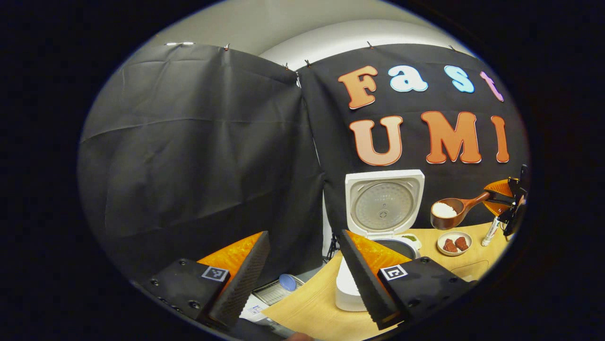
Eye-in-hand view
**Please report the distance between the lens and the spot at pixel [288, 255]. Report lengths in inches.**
I'd estimate 35.9 in.

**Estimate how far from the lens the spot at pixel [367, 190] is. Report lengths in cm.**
Its depth is about 40.9 cm.

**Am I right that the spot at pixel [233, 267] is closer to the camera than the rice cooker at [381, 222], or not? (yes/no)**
yes

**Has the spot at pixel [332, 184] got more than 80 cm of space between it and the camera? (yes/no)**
yes

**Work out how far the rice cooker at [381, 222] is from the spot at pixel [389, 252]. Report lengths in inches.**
I'd say 15.9 in.

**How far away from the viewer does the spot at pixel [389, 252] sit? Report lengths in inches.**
Approximately 3.5 in.

